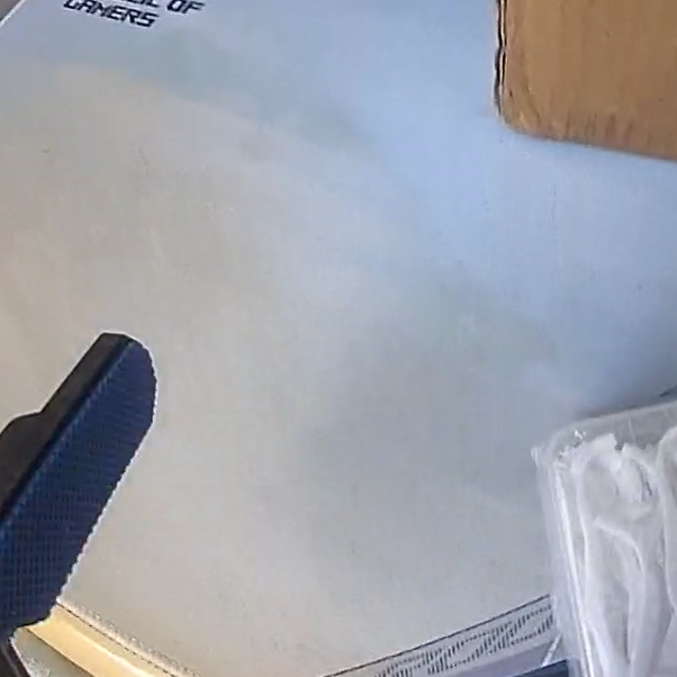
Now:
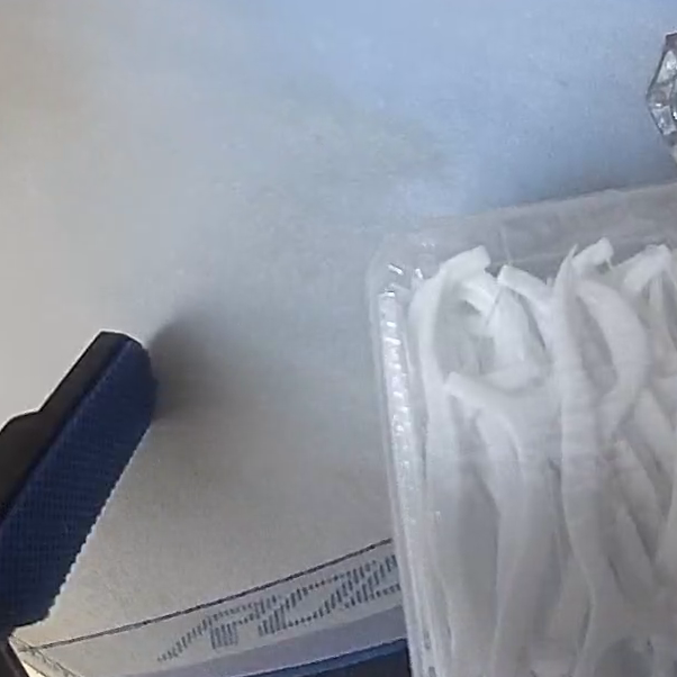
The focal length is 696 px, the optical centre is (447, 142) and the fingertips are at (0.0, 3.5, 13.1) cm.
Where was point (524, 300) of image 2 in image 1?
[639, 465]
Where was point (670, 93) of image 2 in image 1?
out of view
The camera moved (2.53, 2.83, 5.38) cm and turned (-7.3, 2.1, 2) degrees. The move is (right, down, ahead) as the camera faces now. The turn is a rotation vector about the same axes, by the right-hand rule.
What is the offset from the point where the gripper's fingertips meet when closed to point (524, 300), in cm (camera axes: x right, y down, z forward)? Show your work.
Same point in image 1: (639, 465)
Lens distortion: too large to triangulate
Estimated depth ≈ 9.2 cm
Right of the camera = (x − centre x) × depth / focal length = (524 − 447) × 9.2 / 696 = 1.0 cm
Down from the camera = (y − centre y) × depth / focal length = (300 − 142) × 9.2 / 696 = 2.1 cm
Offset = (right, down, depth) − fingertips = (1.0, 2.1, 9.2) − (0.0, 3.5, 13.1) = (1.0, -1.4, -3.9) cm
Between the fingers? no
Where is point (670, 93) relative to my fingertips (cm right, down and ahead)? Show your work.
Same point in image 1: out of view, so can't triangulate
Estimated depth ≈ 13.0 cm
Right of the camera = (x − centre x) × depth / focal length = (670 − 447) × 13.0 / 696 = 4.2 cm
Down from the camera = (y − centre y) × depth / focal length = (93 − 142) × 13.0 / 696 = -0.9 cm
Offset = (right, down, depth) − fingertips = (4.2, -0.9, 13.0) − (0.0, 3.5, 13.1) = (4.2, -4.4, -0.1) cm
Between the fingers? no
